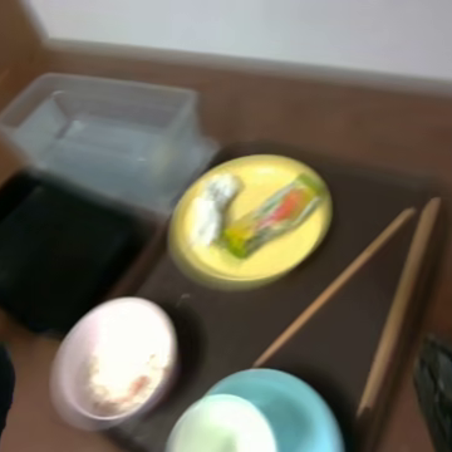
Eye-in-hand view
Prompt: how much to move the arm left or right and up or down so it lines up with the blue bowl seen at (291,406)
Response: Right 0.069 metres, down 0.201 metres

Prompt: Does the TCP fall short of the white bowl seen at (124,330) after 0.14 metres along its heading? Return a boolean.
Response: True

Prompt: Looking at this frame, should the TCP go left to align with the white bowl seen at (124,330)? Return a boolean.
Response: True

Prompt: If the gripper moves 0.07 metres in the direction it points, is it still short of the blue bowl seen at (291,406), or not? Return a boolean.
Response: True

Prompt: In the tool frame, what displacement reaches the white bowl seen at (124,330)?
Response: Left 0.088 metres, down 0.213 metres, forward 0.276 metres

